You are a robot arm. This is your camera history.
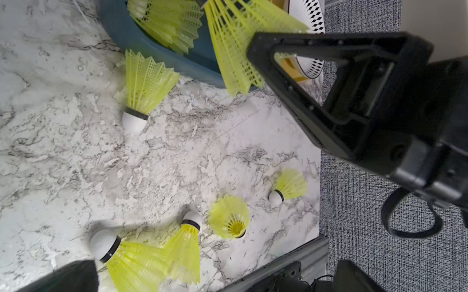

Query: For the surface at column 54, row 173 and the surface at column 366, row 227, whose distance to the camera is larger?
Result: The surface at column 366, row 227
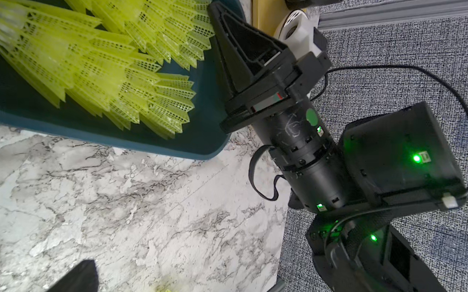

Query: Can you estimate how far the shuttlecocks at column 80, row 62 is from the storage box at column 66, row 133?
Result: 48 mm
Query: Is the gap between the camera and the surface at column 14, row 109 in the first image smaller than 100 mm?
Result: No
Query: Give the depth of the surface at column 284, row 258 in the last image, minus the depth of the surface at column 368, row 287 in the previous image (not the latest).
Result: 667 mm
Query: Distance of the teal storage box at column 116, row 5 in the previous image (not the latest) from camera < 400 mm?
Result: Yes
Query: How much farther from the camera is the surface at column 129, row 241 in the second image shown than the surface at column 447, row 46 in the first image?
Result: 137 mm
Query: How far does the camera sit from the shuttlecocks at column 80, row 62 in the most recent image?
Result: 148 mm
